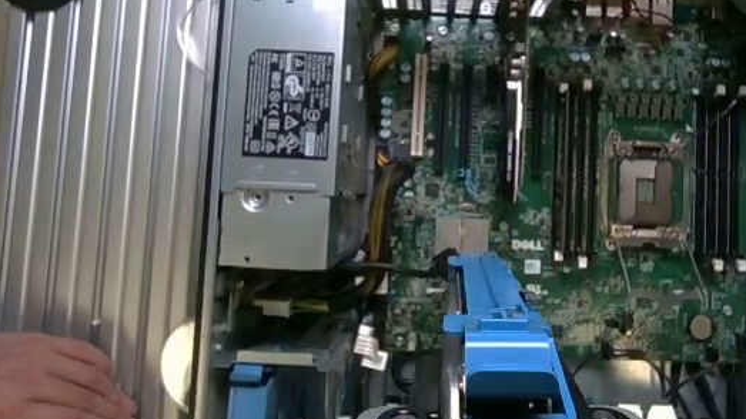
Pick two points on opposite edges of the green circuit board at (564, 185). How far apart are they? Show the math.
Actual size ≈ 28.6 cm
Endpoints: (560, 24), (569, 356)
Apparent size = sqrt((569 - 560)^2 + (356 - 24)^2) = 332 px
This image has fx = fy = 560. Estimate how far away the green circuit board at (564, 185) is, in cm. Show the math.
Depth = focal length * actual size / apparent size = 560 * 28.6 / 332 = 48.2 cm
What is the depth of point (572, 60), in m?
0.483
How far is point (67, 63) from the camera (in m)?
0.500
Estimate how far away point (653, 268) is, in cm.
48.1
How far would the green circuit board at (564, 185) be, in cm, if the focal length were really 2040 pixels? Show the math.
Depth = focal length * actual size / apparent size = 2040 * 28.6 / 332 = 175.7 cm
